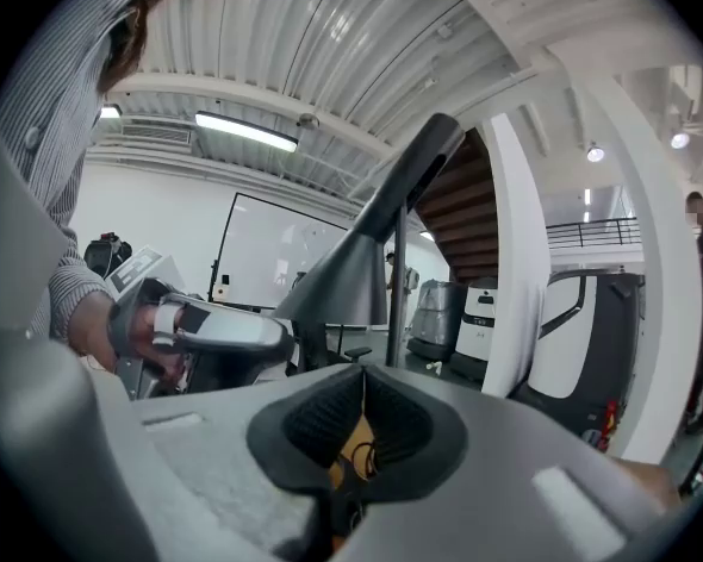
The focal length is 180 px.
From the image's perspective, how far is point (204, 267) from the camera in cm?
245.2

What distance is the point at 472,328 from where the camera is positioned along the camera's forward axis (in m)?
1.623

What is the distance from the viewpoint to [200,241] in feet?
7.909

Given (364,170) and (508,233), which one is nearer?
(508,233)

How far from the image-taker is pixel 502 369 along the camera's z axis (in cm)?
83.3

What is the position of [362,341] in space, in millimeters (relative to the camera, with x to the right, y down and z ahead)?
(189, 1045, 3023)

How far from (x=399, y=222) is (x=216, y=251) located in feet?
10.734

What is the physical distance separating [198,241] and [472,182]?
4.038 metres

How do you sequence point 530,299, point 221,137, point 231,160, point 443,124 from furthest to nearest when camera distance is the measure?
point 231,160 → point 221,137 → point 530,299 → point 443,124

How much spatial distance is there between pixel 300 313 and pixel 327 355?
1158 mm

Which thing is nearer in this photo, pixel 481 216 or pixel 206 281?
pixel 481 216

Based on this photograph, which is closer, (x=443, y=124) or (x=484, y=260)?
(x=443, y=124)

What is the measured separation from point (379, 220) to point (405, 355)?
2555 mm

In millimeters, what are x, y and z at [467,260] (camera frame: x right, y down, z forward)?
(1986, -355, 2711)

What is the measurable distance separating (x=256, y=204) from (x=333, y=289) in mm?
1609

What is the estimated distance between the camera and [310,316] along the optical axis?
17.2 centimetres

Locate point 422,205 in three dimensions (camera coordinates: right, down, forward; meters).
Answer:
(1.111, -1.201, 2.578)

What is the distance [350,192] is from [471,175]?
1805 mm

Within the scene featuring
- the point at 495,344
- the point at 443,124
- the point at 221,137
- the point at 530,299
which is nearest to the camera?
the point at 443,124

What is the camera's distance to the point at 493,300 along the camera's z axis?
1469mm

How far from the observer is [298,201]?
3096 millimetres

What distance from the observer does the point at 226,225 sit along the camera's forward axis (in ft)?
4.159

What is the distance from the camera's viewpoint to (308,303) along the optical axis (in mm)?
176
